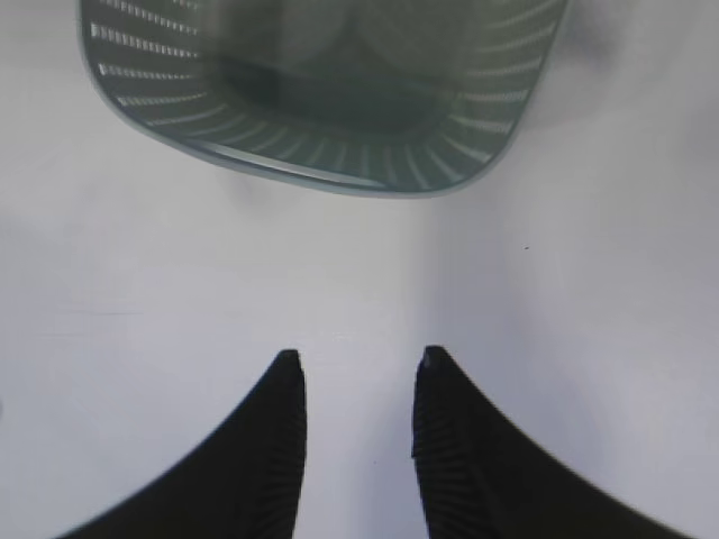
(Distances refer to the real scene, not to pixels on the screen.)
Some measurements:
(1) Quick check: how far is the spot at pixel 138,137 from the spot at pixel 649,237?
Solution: 258 mm.
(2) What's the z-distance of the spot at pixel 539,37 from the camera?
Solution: 193 mm.
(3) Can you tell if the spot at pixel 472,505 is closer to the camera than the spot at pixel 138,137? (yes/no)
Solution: Yes.
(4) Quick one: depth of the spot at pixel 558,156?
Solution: 270 mm.
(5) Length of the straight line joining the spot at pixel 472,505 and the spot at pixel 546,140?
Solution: 228 mm.
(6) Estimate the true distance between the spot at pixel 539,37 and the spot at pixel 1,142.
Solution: 253 mm.
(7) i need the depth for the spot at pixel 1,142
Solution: 274 mm.
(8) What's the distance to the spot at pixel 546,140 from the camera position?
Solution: 269 mm.
